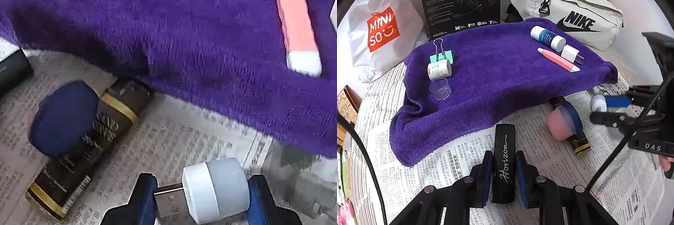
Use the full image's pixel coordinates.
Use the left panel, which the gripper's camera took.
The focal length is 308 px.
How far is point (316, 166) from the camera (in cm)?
13.3
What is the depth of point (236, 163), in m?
0.113
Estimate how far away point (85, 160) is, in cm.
12.8
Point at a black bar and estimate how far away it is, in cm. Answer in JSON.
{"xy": [1, 76], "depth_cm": 15.5}
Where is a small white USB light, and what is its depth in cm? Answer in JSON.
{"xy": [213, 189], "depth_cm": 10.5}
